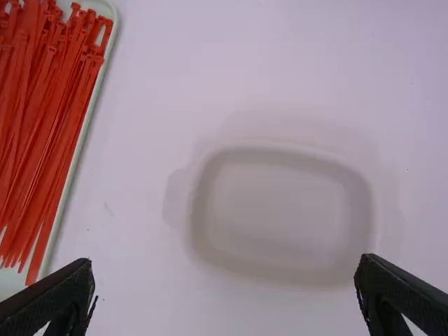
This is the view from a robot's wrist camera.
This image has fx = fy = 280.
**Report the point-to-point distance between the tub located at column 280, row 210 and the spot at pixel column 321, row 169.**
~66 millimetres

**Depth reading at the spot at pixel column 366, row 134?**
~324 millimetres

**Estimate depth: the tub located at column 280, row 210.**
~312 millimetres

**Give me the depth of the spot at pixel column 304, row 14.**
~346 millimetres

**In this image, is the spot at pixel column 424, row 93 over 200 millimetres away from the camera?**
yes

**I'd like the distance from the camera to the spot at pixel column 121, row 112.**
~333 millimetres

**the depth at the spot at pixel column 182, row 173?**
~323 millimetres

